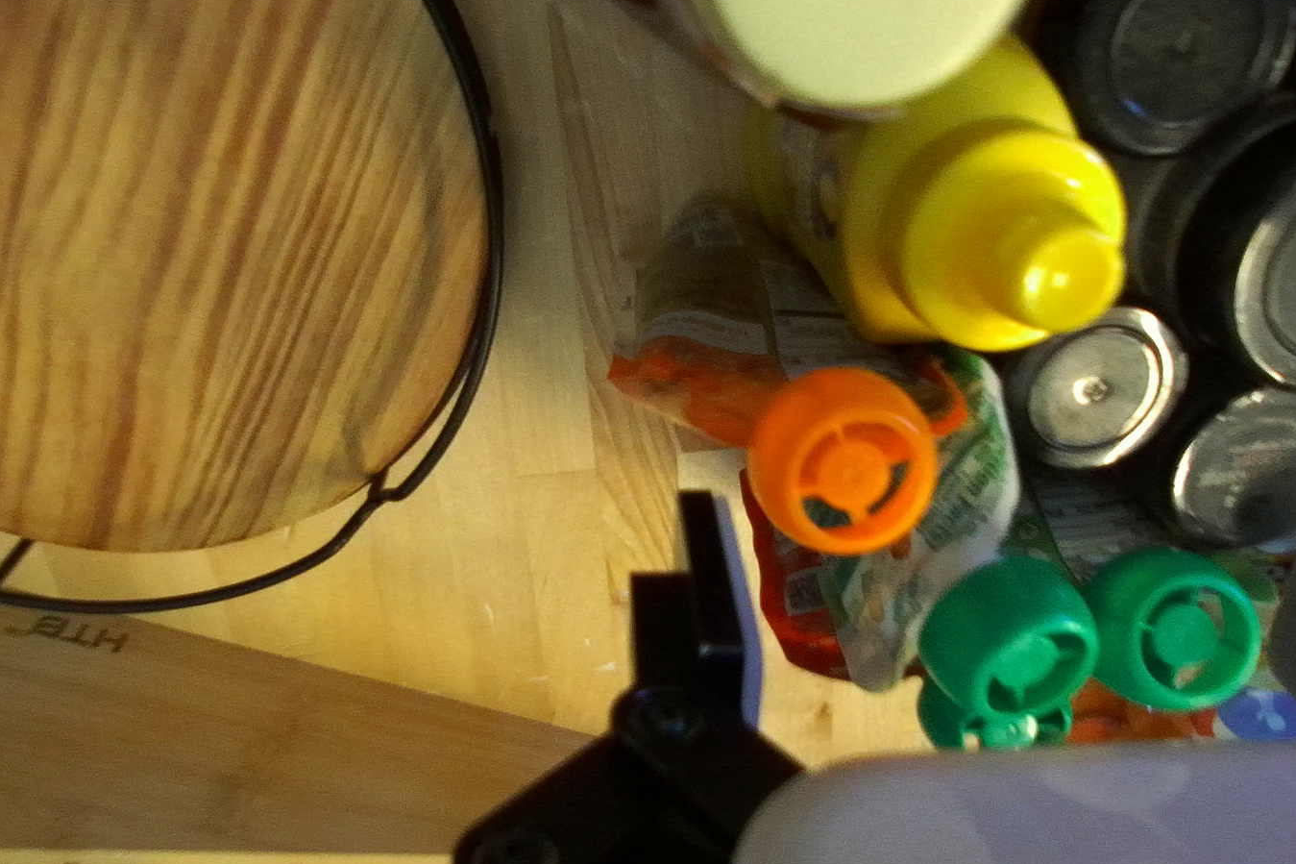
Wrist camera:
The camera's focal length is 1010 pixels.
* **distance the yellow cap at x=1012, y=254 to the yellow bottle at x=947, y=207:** 1.7 cm
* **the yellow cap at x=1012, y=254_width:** 3.5 cm
